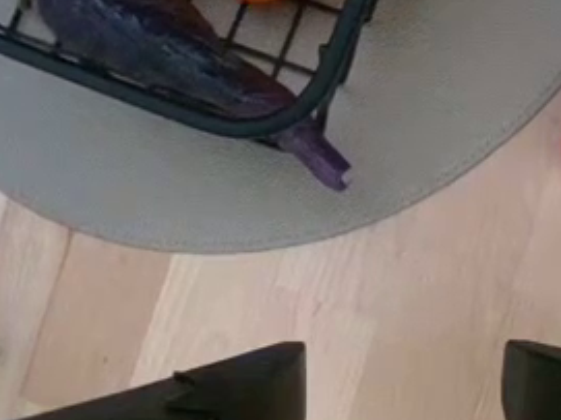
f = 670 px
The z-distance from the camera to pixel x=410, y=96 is 305 mm.
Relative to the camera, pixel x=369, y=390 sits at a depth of 284 mm.
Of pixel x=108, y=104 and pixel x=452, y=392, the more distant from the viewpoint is pixel x=108, y=104.
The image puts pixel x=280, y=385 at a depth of 84 mm.
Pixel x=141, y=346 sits 310 mm from the camera.
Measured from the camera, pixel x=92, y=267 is 324 mm away.
